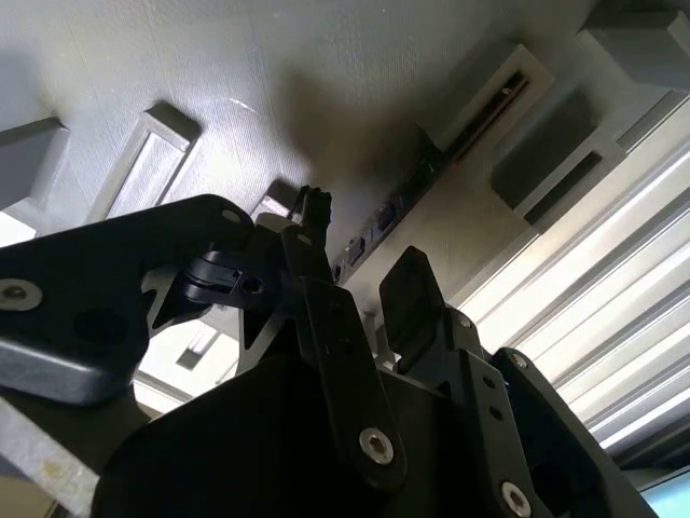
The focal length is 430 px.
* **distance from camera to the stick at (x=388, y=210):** 0.158 meters
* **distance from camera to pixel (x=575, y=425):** 0.092 meters
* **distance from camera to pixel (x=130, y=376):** 0.064 meters
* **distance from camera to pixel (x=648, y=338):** 0.205 meters
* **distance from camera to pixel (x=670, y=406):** 0.228 meters
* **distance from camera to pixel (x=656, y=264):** 0.185 meters
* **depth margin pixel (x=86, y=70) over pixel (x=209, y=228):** 0.039 meters
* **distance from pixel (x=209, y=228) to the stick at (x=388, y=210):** 0.076 meters
